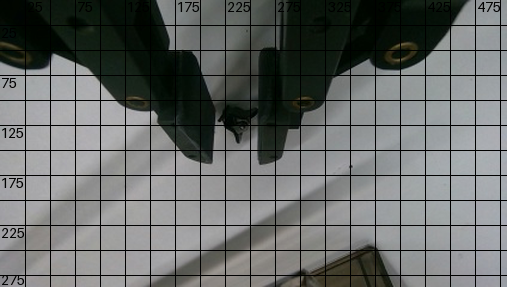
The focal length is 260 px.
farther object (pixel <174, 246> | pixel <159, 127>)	Pixel <174, 246>.
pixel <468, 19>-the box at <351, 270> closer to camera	Pixel <468, 19>.
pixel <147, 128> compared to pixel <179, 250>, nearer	Pixel <147, 128>.
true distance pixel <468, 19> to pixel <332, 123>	5.8 cm.
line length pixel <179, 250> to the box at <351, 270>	9.2 cm.
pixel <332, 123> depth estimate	11.0 cm.
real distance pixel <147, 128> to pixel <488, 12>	14.0 cm.
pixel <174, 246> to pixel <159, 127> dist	7.1 cm.
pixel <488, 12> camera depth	9.0 cm.
